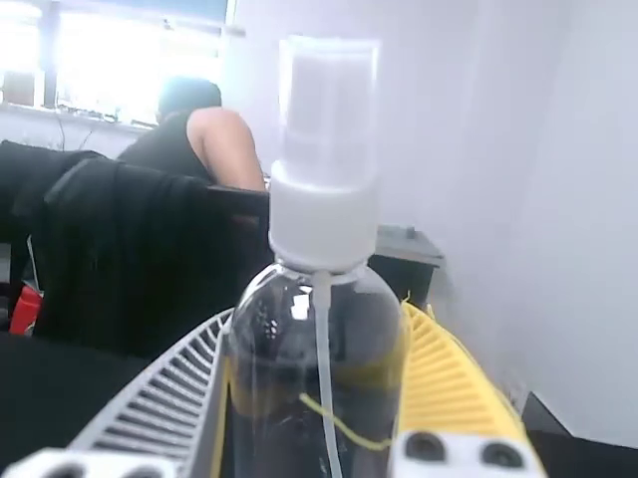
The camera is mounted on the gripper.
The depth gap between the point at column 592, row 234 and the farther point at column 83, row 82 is 75.6 cm.
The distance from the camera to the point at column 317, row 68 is 8.2 cm.
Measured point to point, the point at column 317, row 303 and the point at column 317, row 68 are 4.8 cm apart.
